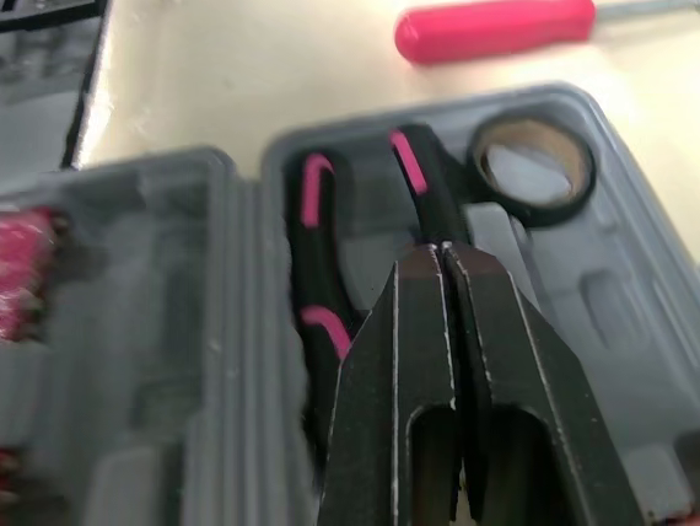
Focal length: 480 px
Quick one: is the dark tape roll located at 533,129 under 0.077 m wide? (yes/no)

Yes

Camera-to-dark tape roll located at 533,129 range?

0.168 m

